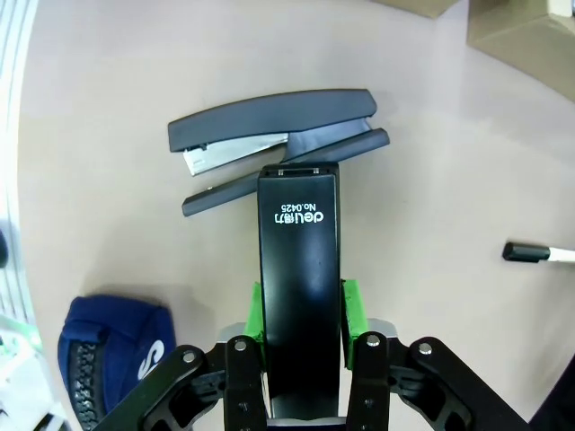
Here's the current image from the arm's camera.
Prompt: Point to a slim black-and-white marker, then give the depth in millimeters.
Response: (540, 254), 208mm

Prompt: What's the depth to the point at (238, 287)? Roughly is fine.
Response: Maybe 223mm.

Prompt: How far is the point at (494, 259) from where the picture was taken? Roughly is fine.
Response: About 220mm.

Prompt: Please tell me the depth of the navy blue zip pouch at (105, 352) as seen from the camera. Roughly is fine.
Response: Its depth is about 165mm.

